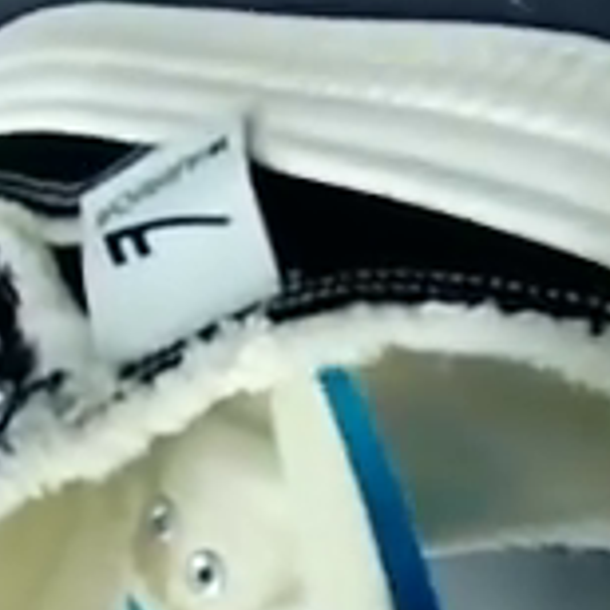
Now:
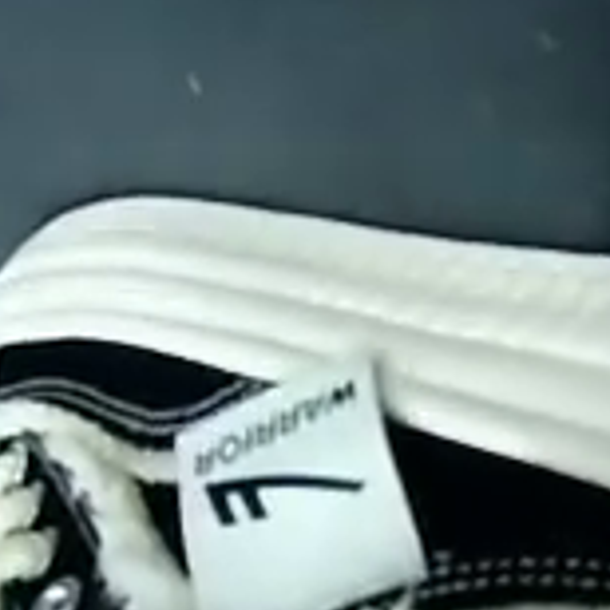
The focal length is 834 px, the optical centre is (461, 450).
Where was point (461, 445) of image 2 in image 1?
[315, 182]
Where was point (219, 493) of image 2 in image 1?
[114, 240]
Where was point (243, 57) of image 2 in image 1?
out of view
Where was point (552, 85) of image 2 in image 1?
out of view
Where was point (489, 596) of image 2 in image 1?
[328, 302]
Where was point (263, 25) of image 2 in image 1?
out of view
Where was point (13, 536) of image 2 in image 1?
out of view
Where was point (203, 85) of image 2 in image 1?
out of view
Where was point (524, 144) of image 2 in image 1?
out of view
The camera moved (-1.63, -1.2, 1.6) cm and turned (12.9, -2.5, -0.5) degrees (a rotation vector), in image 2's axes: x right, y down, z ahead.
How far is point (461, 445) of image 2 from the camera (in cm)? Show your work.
In image 1: (315, 182)
Lens distortion: too large to triangulate
Estimated depth: about 11.0 cm
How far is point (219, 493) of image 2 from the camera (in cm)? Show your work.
In image 1: (114, 240)
Lens distortion: too large to triangulate
Estimated depth: about 11.7 cm
